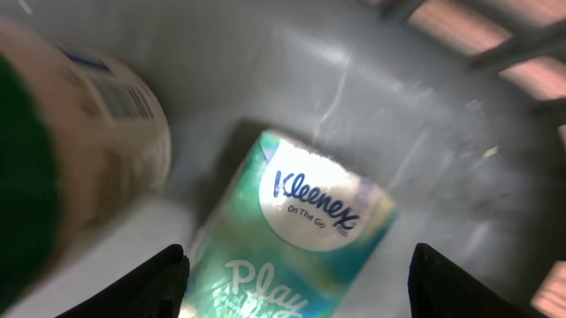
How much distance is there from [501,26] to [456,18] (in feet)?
0.036

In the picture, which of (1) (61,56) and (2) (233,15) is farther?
(2) (233,15)

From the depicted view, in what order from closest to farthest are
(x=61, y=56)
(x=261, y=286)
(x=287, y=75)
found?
(x=61, y=56), (x=261, y=286), (x=287, y=75)

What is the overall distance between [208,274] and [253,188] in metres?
0.031

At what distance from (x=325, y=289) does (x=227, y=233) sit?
35 millimetres

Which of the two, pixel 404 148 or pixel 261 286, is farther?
pixel 404 148

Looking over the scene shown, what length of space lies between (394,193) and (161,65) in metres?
0.104

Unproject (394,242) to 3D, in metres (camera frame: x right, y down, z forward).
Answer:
(0.047, 0.035, 0.121)

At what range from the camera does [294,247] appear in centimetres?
8.8

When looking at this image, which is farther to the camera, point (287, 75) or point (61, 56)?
point (287, 75)

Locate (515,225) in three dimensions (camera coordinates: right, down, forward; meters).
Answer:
(0.093, 0.027, 0.115)

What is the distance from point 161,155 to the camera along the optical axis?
9.6 cm

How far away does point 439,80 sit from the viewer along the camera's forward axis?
0.343ft

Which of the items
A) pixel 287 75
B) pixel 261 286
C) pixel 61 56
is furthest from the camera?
pixel 287 75

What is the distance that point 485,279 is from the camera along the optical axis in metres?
0.120

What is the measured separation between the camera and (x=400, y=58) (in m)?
0.103

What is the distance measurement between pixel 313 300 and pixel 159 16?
0.112 meters

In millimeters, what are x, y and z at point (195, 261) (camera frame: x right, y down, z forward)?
(-29, 33, 92)

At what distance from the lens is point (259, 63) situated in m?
0.107

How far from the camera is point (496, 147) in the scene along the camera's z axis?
112 mm

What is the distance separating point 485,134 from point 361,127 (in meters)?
0.049

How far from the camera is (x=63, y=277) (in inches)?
4.64

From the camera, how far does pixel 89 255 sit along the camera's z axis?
0.383ft
